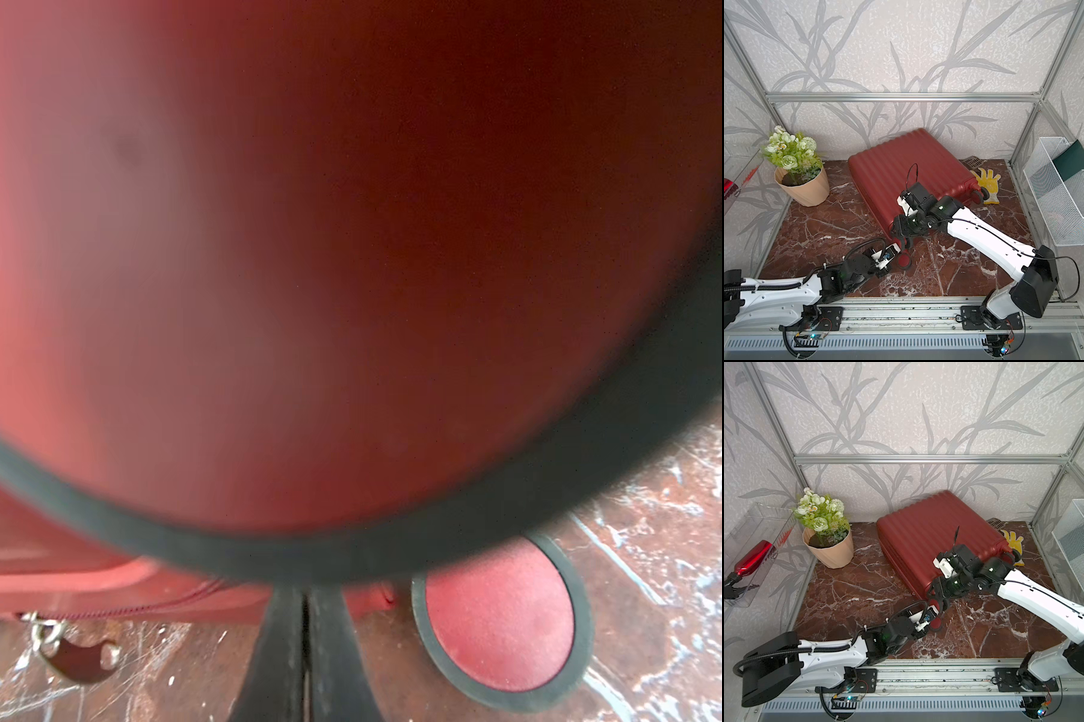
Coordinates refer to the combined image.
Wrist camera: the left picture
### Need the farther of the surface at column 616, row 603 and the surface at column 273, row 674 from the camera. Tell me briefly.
I think the surface at column 616, row 603.

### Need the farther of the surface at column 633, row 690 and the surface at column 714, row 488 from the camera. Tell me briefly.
I think the surface at column 714, row 488.

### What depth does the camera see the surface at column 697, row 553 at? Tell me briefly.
17.6 centimeters, roughly.

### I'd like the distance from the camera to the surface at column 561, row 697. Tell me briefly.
It's roughly 16.2 centimeters from the lens.

